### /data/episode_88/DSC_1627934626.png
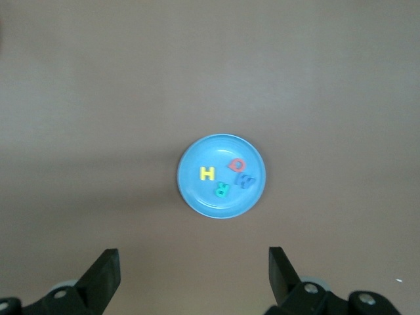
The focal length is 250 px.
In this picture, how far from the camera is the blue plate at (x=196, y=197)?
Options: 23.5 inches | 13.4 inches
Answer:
23.5 inches
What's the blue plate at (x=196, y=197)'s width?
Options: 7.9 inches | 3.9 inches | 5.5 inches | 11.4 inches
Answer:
7.9 inches
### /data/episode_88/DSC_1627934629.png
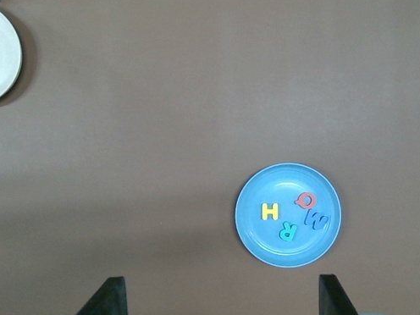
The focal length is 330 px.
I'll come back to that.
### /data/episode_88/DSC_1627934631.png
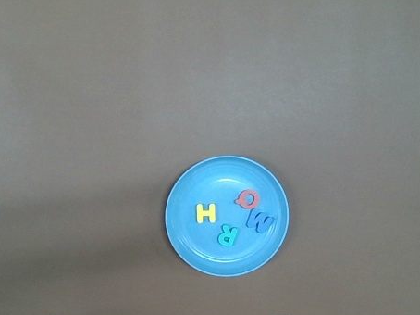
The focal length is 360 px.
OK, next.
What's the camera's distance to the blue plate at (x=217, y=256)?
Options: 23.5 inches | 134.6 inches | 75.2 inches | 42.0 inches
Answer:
23.5 inches
